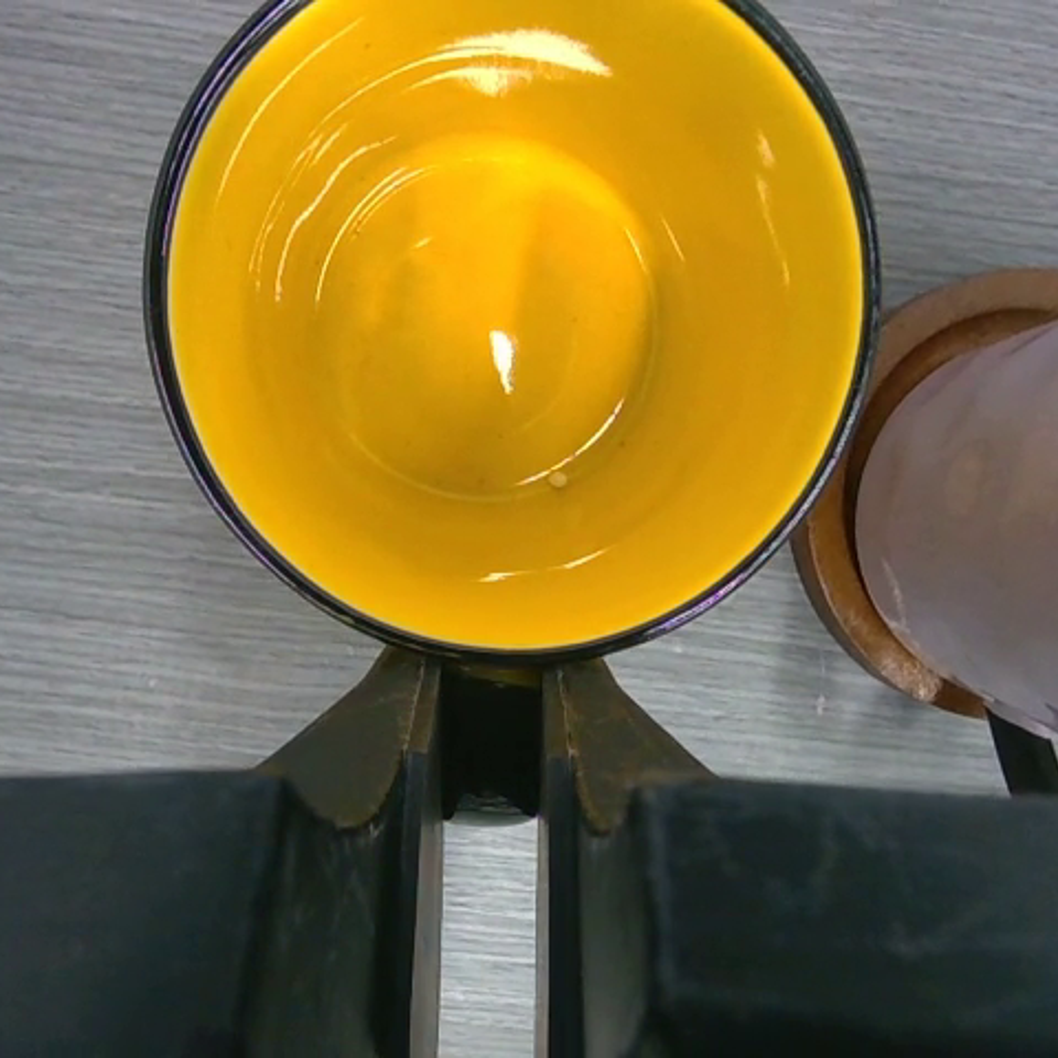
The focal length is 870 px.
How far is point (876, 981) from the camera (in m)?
0.030
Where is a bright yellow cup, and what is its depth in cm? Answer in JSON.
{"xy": [510, 274], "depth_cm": 13.2}
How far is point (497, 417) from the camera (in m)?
0.136
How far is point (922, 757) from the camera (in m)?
0.218
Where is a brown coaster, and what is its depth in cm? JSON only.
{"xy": [951, 320], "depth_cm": 20.0}
